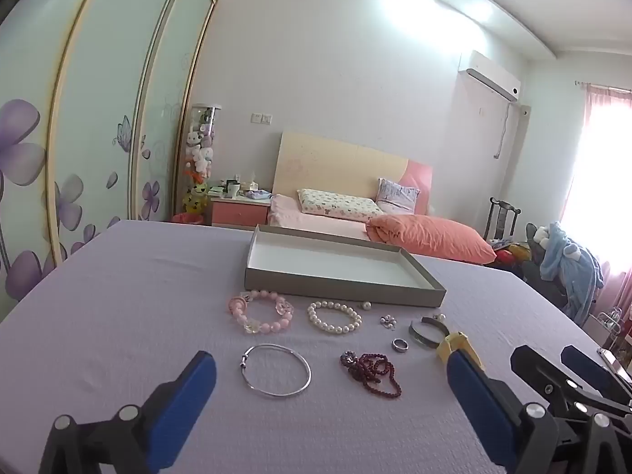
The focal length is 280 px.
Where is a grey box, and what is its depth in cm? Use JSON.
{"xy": [328, 288], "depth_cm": 40.0}
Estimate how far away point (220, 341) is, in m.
0.28
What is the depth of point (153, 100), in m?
1.19
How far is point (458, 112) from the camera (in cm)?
233.3
